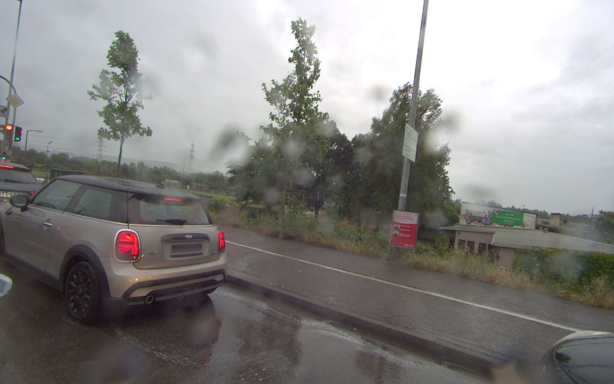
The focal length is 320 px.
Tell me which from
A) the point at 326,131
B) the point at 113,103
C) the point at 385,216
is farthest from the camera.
the point at 385,216

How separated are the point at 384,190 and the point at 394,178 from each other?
3857 mm

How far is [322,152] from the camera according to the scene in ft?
36.1

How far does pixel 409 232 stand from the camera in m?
7.98

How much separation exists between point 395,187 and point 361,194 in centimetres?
380

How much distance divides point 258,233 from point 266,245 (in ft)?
5.52

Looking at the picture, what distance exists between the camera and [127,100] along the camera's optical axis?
17.4 meters

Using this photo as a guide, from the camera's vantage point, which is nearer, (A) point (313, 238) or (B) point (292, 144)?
(A) point (313, 238)

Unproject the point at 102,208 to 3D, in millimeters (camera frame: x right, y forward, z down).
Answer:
(-2507, 3836, 91)

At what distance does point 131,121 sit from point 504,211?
5138cm

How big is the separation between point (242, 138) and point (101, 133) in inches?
1088

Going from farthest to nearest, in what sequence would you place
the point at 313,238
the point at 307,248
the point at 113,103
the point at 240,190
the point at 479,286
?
the point at 240,190
the point at 113,103
the point at 313,238
the point at 307,248
the point at 479,286

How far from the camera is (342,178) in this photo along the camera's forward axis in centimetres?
3836

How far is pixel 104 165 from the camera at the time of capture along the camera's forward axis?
2111 cm

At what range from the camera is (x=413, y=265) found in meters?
7.62

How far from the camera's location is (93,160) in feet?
68.4

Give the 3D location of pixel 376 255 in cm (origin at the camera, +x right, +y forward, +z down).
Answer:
(185, 851, 142)

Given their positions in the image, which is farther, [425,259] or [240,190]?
[240,190]

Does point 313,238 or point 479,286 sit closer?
point 479,286

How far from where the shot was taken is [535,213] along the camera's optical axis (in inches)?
1839

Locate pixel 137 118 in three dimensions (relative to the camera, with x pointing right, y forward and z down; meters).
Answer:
(-8.83, 16.30, -4.10)

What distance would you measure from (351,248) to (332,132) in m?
3.81

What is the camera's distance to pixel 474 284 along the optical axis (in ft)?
21.7
